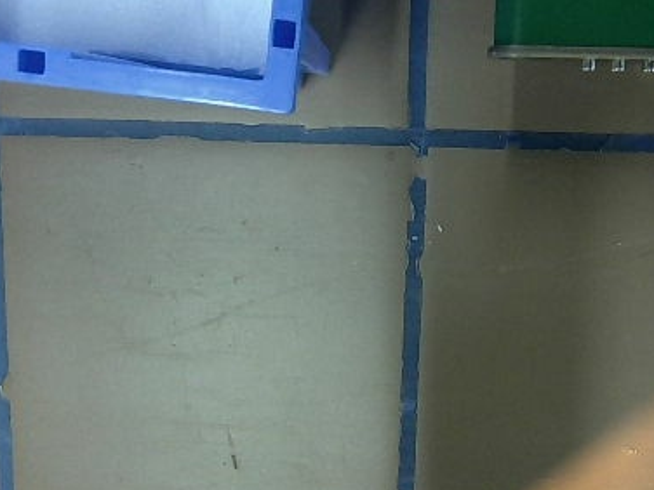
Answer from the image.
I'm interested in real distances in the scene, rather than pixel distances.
Query: Tell me how far it is between point x=186, y=106 and point x=68, y=21. Round it.
Result: 3 in.
Query: From the camera, how far is point x=68, y=21?
A: 104 in
B: 56 in
C: 17 in
D: 31 in
Result: C
Query: I'm wondering how far point x=451, y=485 is from point x=80, y=355.
A: 2 in
B: 5 in
C: 9 in
D: 19 in
Result: C
Query: Estimate the camera's range to point x=80, y=355.
A: 34 in
B: 19 in
C: 11 in
D: 6 in
Result: B
Query: What is the depth value of point x=263, y=153?
A: 11 in
B: 18 in
Result: B
Query: Please tell me the depth of point x=100, y=402 as seen from the camera.
A: 52 in
B: 19 in
C: 32 in
D: 12 in
Result: B
Query: What's the camera depth reading for point x=105, y=287?
A: 36 in
B: 19 in
Result: B
